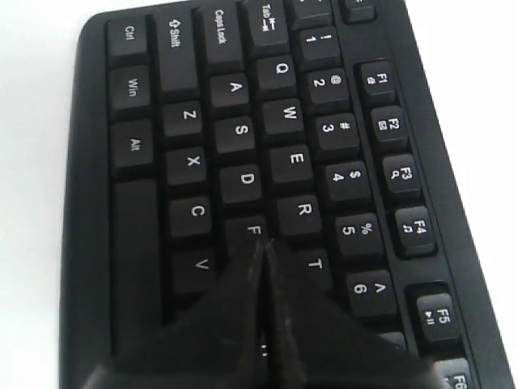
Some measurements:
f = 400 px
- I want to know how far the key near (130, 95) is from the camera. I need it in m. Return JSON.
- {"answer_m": 0.156}
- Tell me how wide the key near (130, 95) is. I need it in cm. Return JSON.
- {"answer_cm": 1.6}
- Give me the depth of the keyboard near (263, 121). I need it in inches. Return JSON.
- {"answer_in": 5.9}
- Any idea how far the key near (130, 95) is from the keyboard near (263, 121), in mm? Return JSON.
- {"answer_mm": 53}
